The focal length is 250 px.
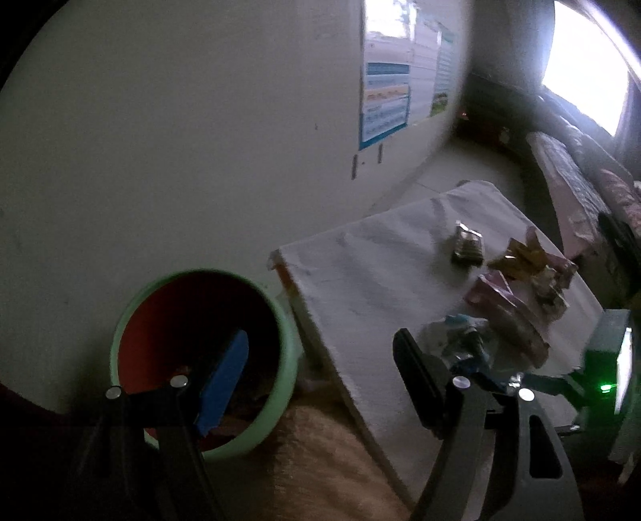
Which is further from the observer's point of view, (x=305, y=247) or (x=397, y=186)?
(x=397, y=186)

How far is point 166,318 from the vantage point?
29.7cm

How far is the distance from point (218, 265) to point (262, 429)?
0.37 meters

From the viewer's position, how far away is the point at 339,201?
2.440 feet

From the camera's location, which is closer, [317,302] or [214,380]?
[214,380]

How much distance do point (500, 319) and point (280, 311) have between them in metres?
0.26

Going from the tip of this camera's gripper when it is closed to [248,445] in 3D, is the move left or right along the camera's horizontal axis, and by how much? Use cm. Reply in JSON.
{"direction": "left", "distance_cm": 6.3}

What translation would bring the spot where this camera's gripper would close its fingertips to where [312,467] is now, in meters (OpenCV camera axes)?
(-0.007, 0.140, 0.037)

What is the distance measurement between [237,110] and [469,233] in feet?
1.41

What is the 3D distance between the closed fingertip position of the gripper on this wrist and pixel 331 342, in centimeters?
13.9

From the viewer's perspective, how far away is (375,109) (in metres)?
0.63

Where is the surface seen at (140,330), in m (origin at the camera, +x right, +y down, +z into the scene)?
(-0.246, 0.082, 0.262)

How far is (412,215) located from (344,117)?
13.84 inches

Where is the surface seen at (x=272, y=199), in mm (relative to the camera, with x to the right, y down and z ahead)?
(-105, -155, 512)

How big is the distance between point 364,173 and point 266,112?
18.88 inches

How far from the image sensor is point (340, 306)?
292mm

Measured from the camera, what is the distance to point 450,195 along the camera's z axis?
1.432 ft

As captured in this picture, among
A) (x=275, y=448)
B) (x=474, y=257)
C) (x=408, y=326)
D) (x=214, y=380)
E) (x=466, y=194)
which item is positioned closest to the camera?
(x=214, y=380)

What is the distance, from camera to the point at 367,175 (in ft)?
2.66

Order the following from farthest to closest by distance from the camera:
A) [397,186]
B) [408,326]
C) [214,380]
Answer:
[397,186] > [408,326] > [214,380]

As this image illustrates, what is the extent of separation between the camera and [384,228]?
1.241ft

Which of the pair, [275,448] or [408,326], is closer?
[275,448]

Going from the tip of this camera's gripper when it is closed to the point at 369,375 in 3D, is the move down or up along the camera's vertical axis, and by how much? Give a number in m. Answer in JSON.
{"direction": "down", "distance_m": 0.075}

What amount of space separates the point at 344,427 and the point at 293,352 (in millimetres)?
93

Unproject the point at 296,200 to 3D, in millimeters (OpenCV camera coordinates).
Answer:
(-59, -170, 577)

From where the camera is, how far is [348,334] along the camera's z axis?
269 mm

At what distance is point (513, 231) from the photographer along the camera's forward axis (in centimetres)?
38.0
